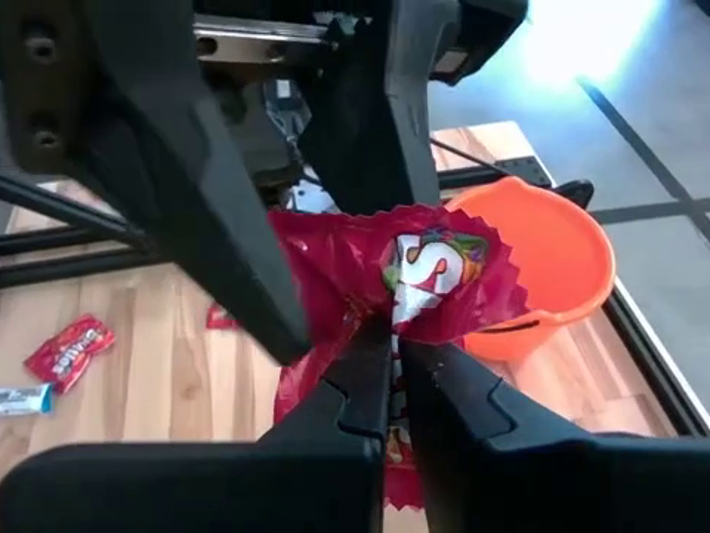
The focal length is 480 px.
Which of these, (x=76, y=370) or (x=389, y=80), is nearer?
(x=389, y=80)

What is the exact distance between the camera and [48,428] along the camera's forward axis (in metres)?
0.481

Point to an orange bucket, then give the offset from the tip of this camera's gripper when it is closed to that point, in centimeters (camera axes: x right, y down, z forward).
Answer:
(556, 274), offset (19.7, -0.9, 38.5)

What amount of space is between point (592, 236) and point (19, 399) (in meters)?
0.588

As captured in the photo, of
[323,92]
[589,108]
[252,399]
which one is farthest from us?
[589,108]

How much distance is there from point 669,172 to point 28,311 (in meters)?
2.216

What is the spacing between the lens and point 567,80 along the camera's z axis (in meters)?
2.395

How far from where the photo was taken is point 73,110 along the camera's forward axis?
97 mm

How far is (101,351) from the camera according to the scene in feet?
1.742

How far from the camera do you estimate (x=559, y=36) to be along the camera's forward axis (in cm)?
269.2

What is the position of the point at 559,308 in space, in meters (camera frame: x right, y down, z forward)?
(0.206, 0.042, 0.479)

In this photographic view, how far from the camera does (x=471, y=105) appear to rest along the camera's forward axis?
89.09 inches

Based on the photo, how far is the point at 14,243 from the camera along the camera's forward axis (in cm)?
60.5

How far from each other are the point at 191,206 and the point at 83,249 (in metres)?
0.617

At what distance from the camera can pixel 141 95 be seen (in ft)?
0.278

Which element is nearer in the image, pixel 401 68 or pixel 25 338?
pixel 401 68

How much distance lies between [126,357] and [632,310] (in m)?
0.568

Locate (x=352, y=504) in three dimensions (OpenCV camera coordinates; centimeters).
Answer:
(0.0, 1.8, 3.6)
